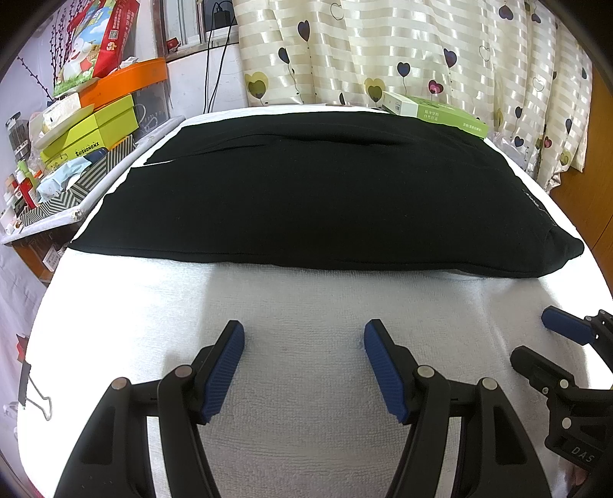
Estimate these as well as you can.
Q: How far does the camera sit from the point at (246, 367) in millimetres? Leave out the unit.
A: 108
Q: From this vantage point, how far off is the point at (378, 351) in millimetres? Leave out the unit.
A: 92
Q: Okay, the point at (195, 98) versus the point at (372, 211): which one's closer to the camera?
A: point at (372, 211)
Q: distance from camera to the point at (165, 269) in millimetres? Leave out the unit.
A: 148
